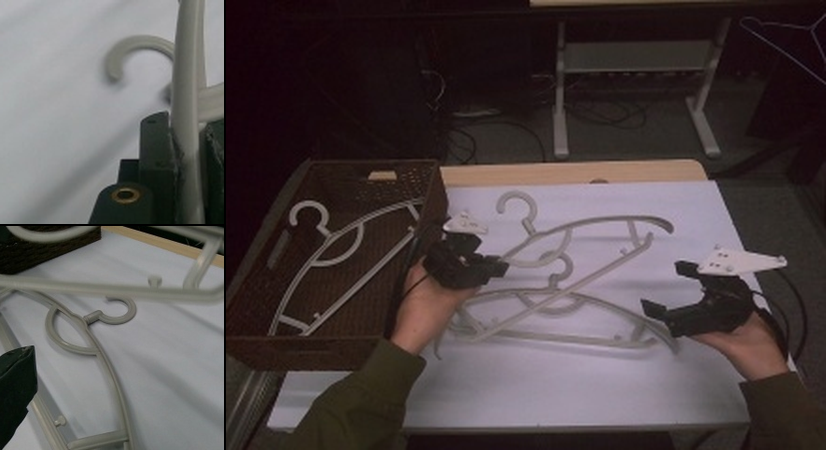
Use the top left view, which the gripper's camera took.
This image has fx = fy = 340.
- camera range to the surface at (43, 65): 0.265 m
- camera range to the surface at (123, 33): 0.280 m
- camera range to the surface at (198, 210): 0.085 m
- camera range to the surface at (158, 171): 0.078 m
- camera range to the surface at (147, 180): 0.079 m
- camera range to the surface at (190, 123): 0.101 m
